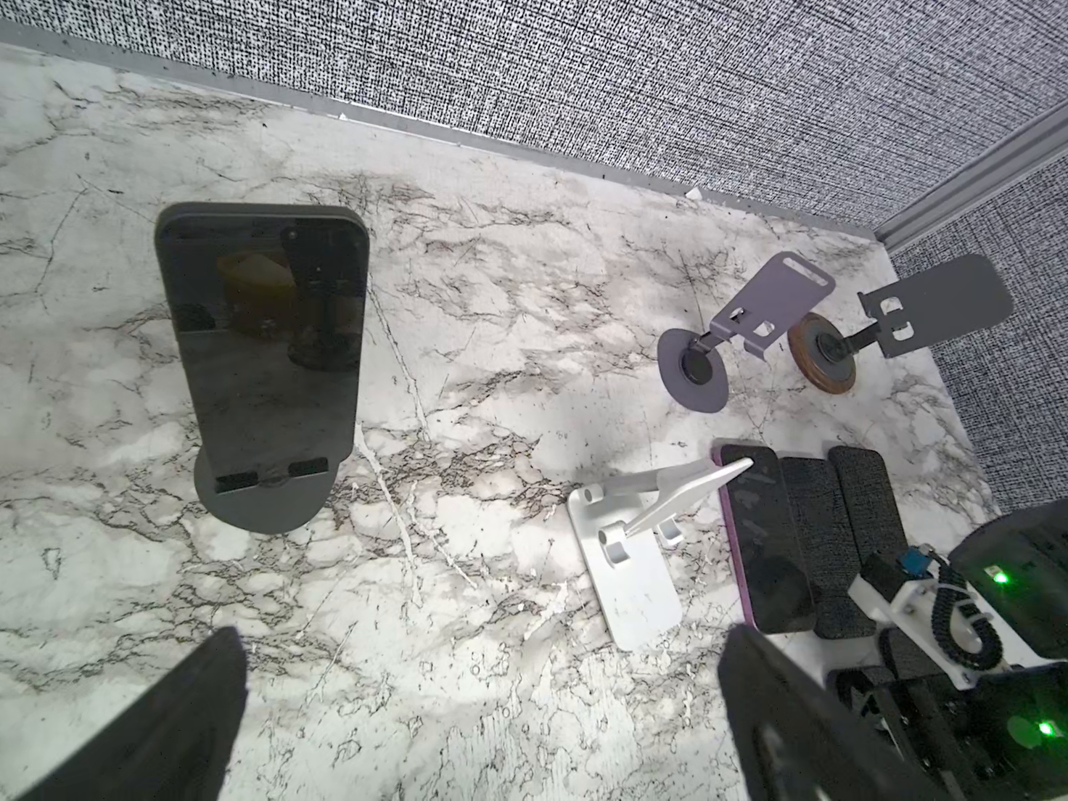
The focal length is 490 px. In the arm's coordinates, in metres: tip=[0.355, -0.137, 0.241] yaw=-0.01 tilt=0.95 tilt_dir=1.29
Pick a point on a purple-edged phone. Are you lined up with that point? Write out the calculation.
Purple-edged phone: at (767, 560)
Going straight down, the gripper lands at: (340, 633)
Offset right in the picture ≈ 0.345 m
Offset up in the picture ≈ 0.048 m
Picture right, in the arm's axes = (cos(yaw), sin(yaw)) = (cos(-0.01), sin(-0.01)) = (1.000, -0.010)
Picture up, in the arm's axes = (-sin(yaw), cos(yaw)) = (0.010, 1.000)
Move = offset right * picture right + offset up * picture up = 0.345 * (1.000, -0.010) + 0.048 * (0.010, 1.000) = (0.345, 0.045) m
Target = tip + move = (0.355, -0.137) + (0.345, 0.045) = (0.700, -0.092) m
Length of the move = sqrt(0.345^2 + 0.045^2) = 0.348 m
Lined up (within 0.02 m)? 0.348 >= 0.02, so no
